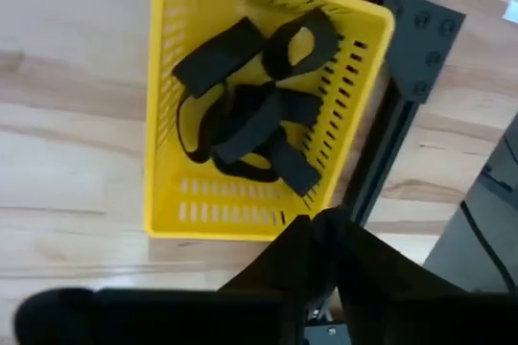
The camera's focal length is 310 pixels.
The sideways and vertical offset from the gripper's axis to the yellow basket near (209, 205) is 2.7 inches left and 1.7 inches down.
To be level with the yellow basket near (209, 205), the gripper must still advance 4.0 inches.
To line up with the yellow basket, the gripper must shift left.
